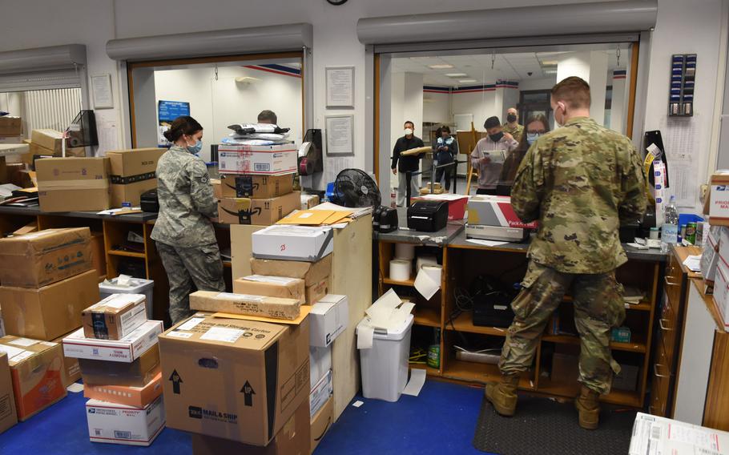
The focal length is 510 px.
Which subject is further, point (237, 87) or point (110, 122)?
point (237, 87)

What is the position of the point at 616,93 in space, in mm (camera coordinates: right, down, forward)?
(2084, -1110, 4254)

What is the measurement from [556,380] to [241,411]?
205cm

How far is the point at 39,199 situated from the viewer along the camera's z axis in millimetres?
3951

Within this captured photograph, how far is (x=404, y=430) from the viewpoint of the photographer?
2668mm

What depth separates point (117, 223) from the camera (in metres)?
4.05

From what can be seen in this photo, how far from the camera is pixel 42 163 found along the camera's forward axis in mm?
3889

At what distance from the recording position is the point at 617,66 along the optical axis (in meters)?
3.85

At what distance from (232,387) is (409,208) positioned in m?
1.76

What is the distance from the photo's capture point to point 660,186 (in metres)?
3.09

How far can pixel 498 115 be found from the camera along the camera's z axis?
5195 mm

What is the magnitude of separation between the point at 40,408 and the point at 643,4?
169 inches

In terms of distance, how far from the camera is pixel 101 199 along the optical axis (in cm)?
399

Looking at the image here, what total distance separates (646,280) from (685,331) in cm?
127

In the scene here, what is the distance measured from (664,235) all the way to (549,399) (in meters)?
1.13

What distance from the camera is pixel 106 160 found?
4.03 m

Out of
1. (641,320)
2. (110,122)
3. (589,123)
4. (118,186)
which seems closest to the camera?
(589,123)

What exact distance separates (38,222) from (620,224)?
4216mm

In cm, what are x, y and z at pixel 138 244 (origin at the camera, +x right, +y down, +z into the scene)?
(-176, 13, 399)

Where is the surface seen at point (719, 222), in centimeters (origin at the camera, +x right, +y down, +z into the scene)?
(101, -1, 147)

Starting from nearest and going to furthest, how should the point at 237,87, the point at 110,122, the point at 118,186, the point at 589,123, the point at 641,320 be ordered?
the point at 589,123, the point at 641,320, the point at 118,186, the point at 110,122, the point at 237,87

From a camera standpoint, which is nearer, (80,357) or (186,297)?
(80,357)

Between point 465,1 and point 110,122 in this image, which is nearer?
point 465,1
